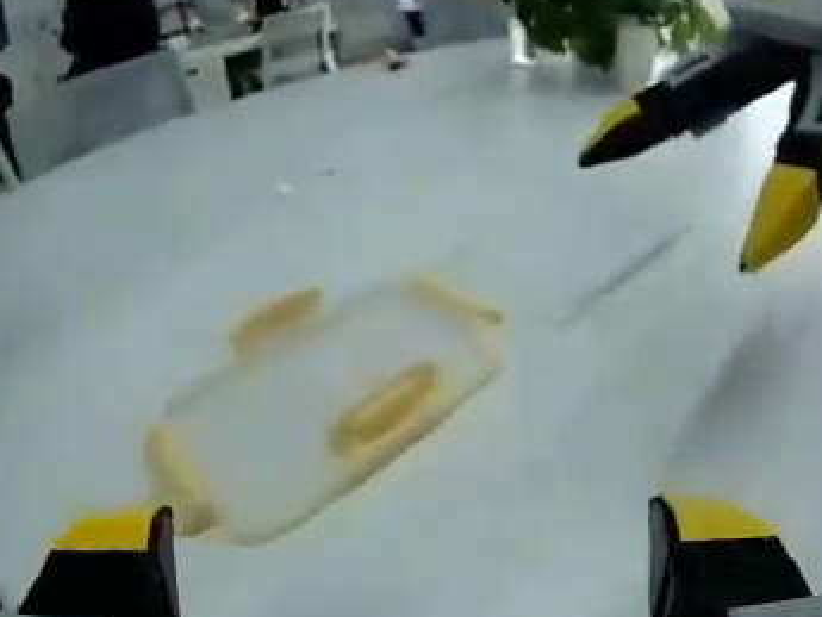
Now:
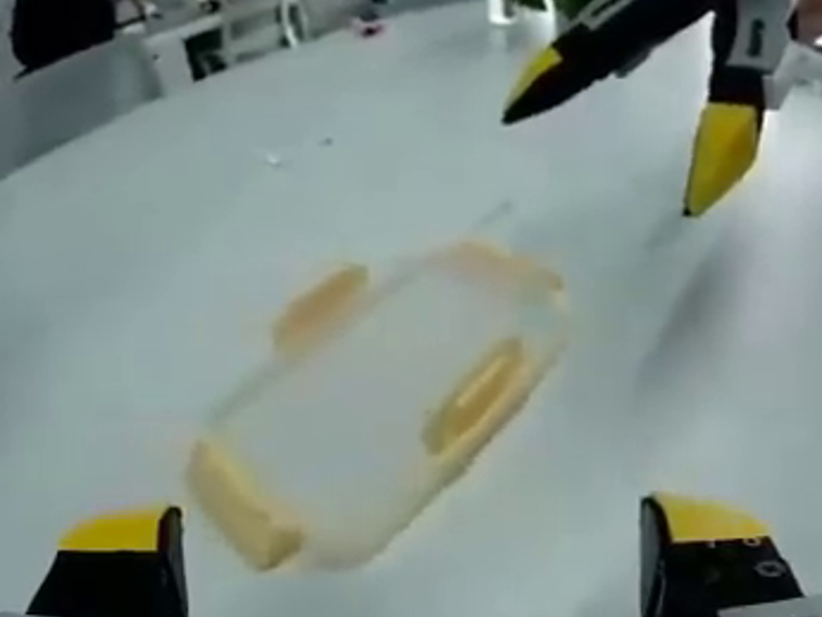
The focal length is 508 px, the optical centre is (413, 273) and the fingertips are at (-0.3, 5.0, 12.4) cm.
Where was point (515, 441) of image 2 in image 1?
[422, 456]
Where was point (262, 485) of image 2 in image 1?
[197, 469]
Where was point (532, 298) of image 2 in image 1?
[470, 330]
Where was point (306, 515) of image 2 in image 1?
[228, 498]
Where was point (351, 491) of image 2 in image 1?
[270, 483]
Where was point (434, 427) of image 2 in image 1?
[339, 433]
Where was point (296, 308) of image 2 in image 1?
[251, 321]
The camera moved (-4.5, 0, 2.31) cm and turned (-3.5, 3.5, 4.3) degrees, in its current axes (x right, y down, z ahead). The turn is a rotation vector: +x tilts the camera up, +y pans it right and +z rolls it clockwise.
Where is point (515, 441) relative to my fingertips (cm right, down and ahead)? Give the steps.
Same point in image 1: (422, 456)
Lens distortion: small
With the camera's turn undone = (422, 456) rotated by (3.5, -3.5, -4.3) degrees = (403, 422)
Shift in x = 403 - 515 = -112 px
Pixels from centre = 403 - 413 = -10 px
Depth = (focal length · move right - pixels from centre · move ahead) / shift = (508 · (-4.5) - (-10) · 2.31) / (-112) = (-2286 - (-23.1)) / (-112) = -2262.9 / (-112) = 20.2 cm
Right of the camera ≈ 4.3 cm
Down from the camera ≈ 7.1 cm
From the fingertips = (right, down, depth) - fingertips = (4.3, 7.1, 20.2) - (-0.3, 5.0, 12.4) = (4.6, 2.1, 7.8) cm
Is that point where the fingertips would close? no
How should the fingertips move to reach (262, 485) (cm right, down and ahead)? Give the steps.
Same point in image 1: (197, 469)
Lens distortion: too large to triangulate
Depth ≈ 19.3 cm
Right of the camera ≈ -6.3 cm
Down from the camera ≈ 8.9 cm
From the fingertips = (right, down, depth) - fingertips = (-6.3, 8.9, 19.3) - (-0.3, 5.0, 12.4) = (-6.0, 3.9, 6.9) cm
Is that point where the fingertips would close? no
